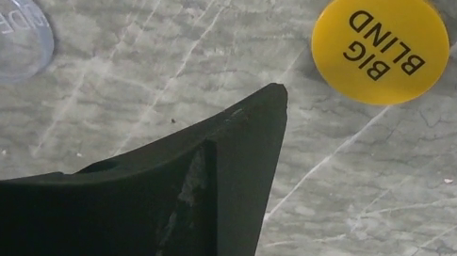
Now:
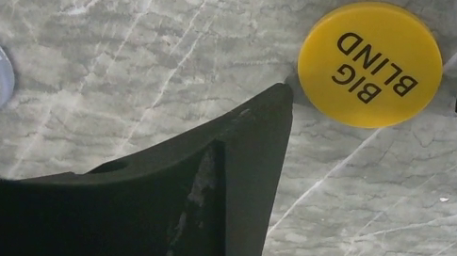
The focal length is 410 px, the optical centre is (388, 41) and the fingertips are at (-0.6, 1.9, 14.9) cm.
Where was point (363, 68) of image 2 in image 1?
[373, 46]
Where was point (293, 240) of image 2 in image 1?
[302, 213]
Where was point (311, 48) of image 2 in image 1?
[324, 24]
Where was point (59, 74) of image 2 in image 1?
[93, 42]
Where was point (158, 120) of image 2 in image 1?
[180, 90]
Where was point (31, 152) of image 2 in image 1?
[66, 114]
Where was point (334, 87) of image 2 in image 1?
[345, 63]
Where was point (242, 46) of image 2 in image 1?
[260, 21]
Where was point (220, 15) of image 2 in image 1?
out of view
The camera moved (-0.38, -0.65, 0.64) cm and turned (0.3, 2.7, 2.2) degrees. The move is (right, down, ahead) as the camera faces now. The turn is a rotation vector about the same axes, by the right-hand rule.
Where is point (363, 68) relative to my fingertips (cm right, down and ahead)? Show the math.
Match in image 1: (373, 46)
Lens distortion: small
Corrected for the turn = (373, 46) rotated by (-0.3, -2.7, -2.2) degrees = (354, 49)
Disparity in y = 49 - 68 = -19 px
Pixels from centre = 49 - 41 = 8 px
Depth = (focal length · move down - pixels from centre · move ahead) / disparity = (410 · (-0.65) - 8 · 0.64) / (-19) = (-266.5 - 5.12) / (-19) = -271.62 / (-19) = 14.3 cm
Right of the camera = (x - centre x) · depth / focal length = (363 - 388) · 14.3 / 410 = -0.9 cm
Down from the camera = (y - centre y) · depth / focal length = (68 - 41) · 14.3 / 410 = 0.9 cm
From the fingertips = (right, down, depth) - fingertips = (-0.9, 0.9, 14.3) - (-0.6, 1.9, 14.9) = (-0.3, -1.0, -0.6) cm
Is that point where the fingertips would close? maybe
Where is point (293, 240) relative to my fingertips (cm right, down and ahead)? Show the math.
Match in image 1: (302, 213)
Lens distortion: small
Corrected for the turn = (302, 213) rotated by (-0.3, -2.7, -2.2) degrees = (288, 221)
Disparity in y = 221 - 240 = -19 px
Pixels from centre = 221 - 41 = 180 px
Depth = (focal length · move down - pixels from centre · move ahead) / disparity = (410 · (-0.65) - 180 · 0.64) / (-19) = (-266.5 - 115.2) / (-19) = -381.7 / (-19) = 20.1 cm
Right of the camera = (x - centre x) · depth / focal length = (293 - 388) · 20.1 / 410 = -4.7 cm
Down from the camera = (y - centre y) · depth / focal length = (240 - 41) · 20.1 / 410 = 9.8 cm
From the fingertips = (right, down, depth) - fingertips = (-4.7, 9.8, 20.1) - (-0.6, 1.9, 14.9) = (-4.1, 7.9, 5.2) cm
Is that point where the fingertips would close? no
